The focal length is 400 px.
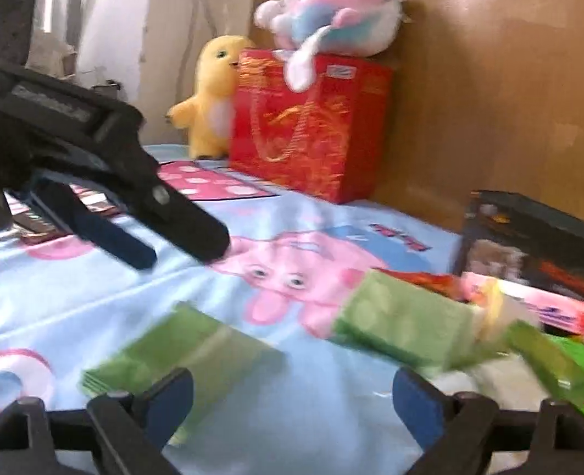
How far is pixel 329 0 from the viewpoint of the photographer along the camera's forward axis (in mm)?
456

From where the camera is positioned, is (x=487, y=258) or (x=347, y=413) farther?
(x=487, y=258)

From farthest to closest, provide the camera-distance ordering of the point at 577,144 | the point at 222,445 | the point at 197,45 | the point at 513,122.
the point at 197,45, the point at 513,122, the point at 577,144, the point at 222,445

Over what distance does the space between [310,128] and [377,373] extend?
1.291 feet

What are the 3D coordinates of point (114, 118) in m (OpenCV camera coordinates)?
(-0.063, -0.044, 0.134)

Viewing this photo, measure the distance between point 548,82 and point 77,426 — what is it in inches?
21.57

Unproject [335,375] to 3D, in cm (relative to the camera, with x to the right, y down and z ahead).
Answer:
(2.2, 7.0, 20.2)

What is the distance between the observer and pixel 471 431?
2.79 inches

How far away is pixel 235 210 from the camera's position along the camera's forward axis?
43.7 centimetres

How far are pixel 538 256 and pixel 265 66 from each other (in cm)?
45.0

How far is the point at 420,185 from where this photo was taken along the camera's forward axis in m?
0.567

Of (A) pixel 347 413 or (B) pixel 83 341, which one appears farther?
(B) pixel 83 341

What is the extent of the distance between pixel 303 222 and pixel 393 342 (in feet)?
0.728

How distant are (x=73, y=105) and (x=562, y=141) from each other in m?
0.507

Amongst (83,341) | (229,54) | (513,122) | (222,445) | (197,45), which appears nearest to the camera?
(222,445)

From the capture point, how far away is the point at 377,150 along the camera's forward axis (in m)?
0.580

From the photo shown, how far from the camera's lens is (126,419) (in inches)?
2.93

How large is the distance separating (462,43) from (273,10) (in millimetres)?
276

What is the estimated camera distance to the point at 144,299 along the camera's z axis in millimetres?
251

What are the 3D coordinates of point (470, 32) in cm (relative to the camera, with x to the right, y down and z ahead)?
(23.5, -27.9, 46.6)

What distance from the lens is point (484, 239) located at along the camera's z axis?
0.288 metres

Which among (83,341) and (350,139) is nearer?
(83,341)

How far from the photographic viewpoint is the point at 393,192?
594 mm
